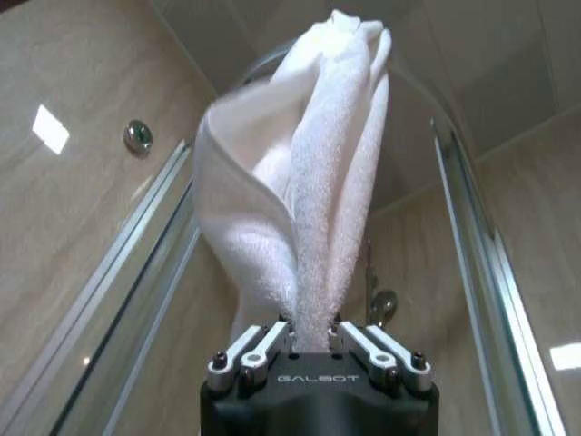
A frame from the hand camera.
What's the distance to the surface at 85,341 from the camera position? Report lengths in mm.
Roughly 662 millimeters from the viewpoint.
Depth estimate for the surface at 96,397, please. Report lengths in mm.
The depth is 363 millimeters.
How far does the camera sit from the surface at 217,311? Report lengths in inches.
Somewhere near 41.4 inches.
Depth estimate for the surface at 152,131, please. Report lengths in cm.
It's 109.2 centimeters away.
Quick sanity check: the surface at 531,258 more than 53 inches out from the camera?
No
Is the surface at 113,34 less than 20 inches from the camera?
No
